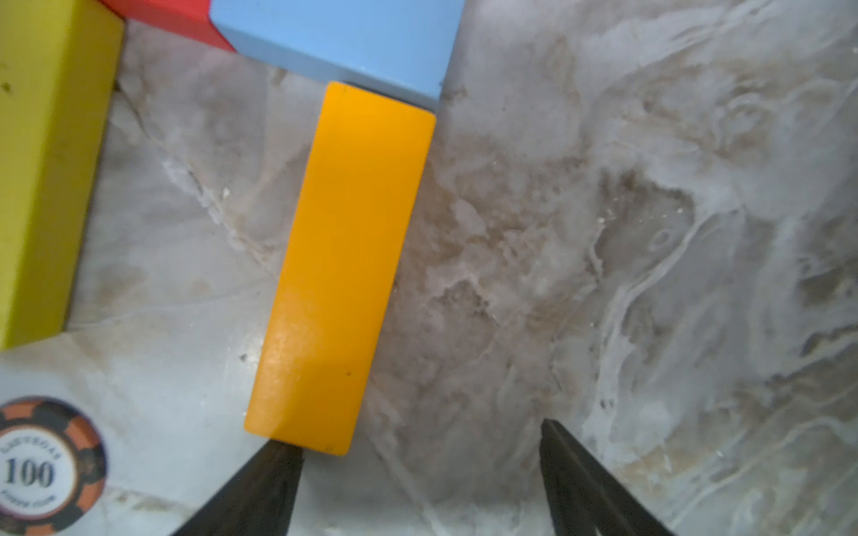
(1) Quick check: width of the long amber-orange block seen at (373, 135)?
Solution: 2.8 cm.
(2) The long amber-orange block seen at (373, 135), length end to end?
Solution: 8.9 cm.
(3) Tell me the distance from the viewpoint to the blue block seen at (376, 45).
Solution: 7.6 cm.
